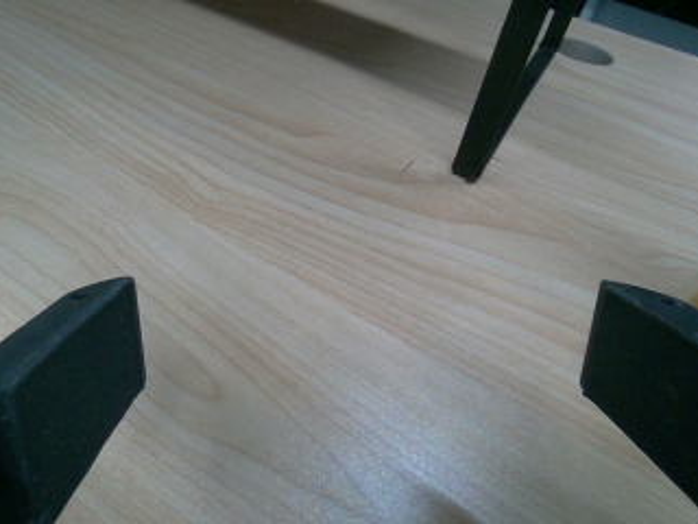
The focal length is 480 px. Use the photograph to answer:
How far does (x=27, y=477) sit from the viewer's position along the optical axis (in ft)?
0.195

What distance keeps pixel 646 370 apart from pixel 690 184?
0.272 meters

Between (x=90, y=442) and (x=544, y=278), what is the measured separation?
190 millimetres

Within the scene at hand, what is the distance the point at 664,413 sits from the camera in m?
0.081

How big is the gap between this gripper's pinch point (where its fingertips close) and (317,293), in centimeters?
7.2

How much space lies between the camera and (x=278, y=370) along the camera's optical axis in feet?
0.515

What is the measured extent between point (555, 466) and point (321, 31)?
1.117ft

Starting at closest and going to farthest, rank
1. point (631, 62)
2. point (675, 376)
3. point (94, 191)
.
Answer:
1. point (675, 376)
2. point (94, 191)
3. point (631, 62)

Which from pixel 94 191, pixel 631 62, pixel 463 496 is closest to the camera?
pixel 463 496

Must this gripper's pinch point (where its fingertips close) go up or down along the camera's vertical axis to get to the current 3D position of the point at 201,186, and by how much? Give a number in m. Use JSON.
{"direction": "up", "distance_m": 0.041}

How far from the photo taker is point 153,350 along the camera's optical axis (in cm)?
15.4

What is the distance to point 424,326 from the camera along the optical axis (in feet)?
0.598

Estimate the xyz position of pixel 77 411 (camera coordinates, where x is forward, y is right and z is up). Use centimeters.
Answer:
(7.1, -4.2, -2.3)

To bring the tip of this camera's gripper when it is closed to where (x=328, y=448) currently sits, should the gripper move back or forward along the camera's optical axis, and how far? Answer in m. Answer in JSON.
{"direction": "forward", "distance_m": 0.029}

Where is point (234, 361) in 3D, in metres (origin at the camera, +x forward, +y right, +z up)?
(0.156, -0.038, -0.033)

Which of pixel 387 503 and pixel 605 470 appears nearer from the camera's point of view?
pixel 387 503

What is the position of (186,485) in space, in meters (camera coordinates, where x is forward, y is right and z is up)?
(0.127, -0.045, -0.061)

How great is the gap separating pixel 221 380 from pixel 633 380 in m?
0.113

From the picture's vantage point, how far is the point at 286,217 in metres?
0.211

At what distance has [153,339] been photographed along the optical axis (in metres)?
0.157

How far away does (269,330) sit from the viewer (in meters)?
0.167

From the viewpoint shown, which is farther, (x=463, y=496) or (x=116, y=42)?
(x=116, y=42)

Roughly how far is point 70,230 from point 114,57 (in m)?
0.160

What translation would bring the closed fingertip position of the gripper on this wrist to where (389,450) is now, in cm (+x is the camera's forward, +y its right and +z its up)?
(3.2, 1.0, -5.1)

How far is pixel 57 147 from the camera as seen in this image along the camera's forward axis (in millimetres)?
218

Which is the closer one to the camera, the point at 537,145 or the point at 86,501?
the point at 86,501

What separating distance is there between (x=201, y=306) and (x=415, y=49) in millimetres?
299
